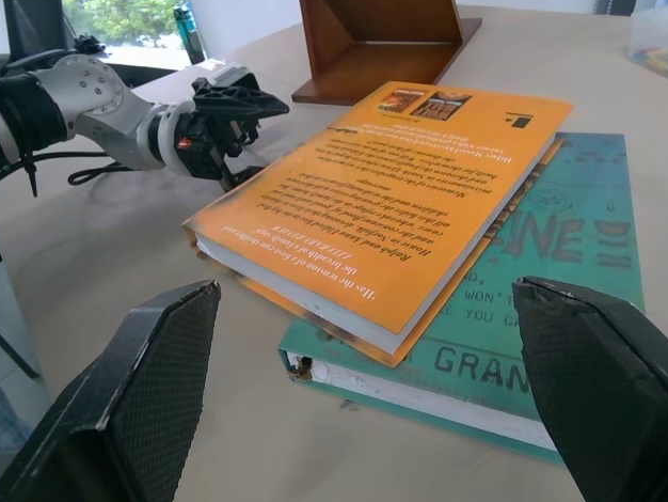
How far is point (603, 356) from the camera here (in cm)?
6.7

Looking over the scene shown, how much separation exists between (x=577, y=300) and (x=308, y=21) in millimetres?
549

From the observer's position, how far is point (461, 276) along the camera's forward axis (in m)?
0.230

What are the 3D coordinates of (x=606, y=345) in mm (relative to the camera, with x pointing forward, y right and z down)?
(67, 43, 15)

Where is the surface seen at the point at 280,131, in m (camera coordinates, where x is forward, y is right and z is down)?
(0.464, -0.059, -0.131)

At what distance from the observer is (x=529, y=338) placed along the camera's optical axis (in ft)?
0.304

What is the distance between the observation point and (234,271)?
1.014 feet

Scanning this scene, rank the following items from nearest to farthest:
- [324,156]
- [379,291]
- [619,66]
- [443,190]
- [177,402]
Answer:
[177,402], [379,291], [443,190], [324,156], [619,66]

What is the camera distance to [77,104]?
345 millimetres

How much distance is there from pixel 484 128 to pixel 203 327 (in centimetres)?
25.6

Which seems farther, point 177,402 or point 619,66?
point 619,66

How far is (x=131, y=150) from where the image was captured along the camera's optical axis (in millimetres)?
372

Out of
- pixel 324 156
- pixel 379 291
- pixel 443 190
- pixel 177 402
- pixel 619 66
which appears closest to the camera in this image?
pixel 177 402

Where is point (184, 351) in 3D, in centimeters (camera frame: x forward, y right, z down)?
(7.8, -2.8, 1.9)

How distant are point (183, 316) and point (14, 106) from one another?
33.9 cm

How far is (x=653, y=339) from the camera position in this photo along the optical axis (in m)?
0.066

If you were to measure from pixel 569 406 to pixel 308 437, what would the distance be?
0.502ft

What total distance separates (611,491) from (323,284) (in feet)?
0.482

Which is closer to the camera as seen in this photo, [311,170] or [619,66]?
[311,170]

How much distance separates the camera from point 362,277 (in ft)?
0.662

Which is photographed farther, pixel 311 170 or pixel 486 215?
pixel 311 170

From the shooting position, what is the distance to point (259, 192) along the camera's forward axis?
0.926 ft

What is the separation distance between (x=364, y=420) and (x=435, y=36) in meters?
0.521
